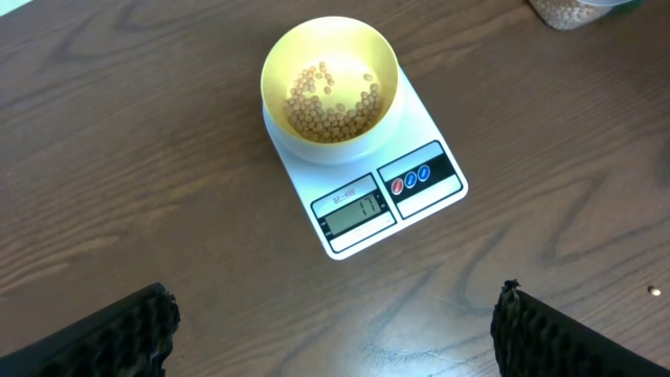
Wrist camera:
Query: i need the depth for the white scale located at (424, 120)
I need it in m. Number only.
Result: 0.337
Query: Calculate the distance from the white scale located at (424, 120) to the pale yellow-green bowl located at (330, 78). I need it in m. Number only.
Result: 0.101
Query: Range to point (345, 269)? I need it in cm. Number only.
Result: 33.6
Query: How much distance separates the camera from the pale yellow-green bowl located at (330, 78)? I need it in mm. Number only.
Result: 327
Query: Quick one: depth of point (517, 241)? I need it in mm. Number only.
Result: 327
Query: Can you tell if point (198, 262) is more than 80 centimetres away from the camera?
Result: Nope.
